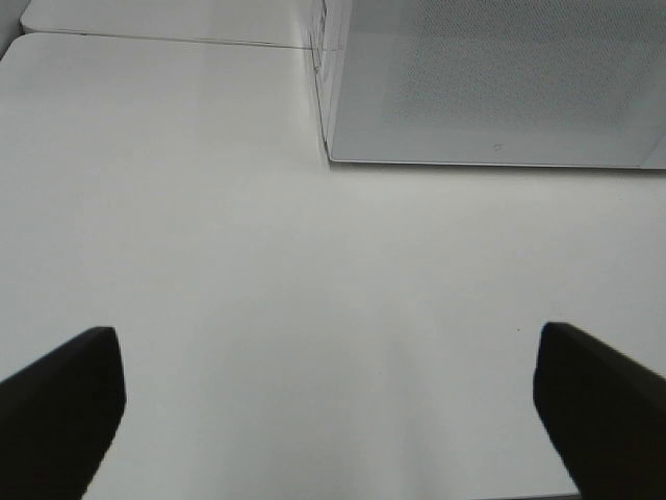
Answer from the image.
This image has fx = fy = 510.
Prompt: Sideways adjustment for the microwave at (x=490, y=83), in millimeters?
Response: 147 mm to the right

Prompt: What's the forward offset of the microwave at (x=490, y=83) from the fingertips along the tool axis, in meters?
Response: 0.37 m

